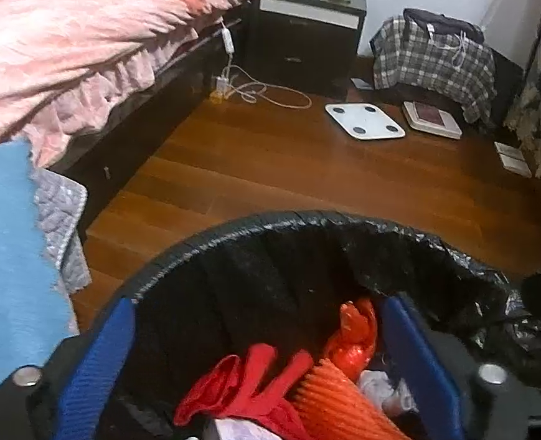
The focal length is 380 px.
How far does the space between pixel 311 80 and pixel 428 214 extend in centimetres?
89.2

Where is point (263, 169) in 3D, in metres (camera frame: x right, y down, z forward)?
(-0.024, -0.167, 1.257)

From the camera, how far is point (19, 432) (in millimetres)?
52

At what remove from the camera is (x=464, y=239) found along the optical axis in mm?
1133

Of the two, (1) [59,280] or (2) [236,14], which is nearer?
(1) [59,280]

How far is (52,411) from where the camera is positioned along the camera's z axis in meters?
0.062

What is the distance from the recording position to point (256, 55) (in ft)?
5.549

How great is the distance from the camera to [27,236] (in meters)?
0.288

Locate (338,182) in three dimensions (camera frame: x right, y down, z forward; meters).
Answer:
(0.227, -0.124, 1.260)

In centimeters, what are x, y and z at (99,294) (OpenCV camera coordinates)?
(-38.9, 17.5, 80.3)

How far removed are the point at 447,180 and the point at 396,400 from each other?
1252mm

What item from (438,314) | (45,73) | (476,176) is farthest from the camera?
(476,176)

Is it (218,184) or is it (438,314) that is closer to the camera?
(438,314)

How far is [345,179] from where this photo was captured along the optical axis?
1.280 meters

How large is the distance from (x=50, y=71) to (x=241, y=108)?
38.16 inches

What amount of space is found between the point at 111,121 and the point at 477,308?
920 mm

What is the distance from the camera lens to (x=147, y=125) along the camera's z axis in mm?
1106

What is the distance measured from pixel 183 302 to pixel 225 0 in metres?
1.496

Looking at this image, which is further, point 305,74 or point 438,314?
point 305,74

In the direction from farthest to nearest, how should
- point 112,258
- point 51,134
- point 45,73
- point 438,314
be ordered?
point 112,258
point 51,134
point 45,73
point 438,314

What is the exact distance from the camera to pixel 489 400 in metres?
0.066

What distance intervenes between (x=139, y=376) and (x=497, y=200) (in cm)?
147.5

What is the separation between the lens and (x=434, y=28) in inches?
60.00
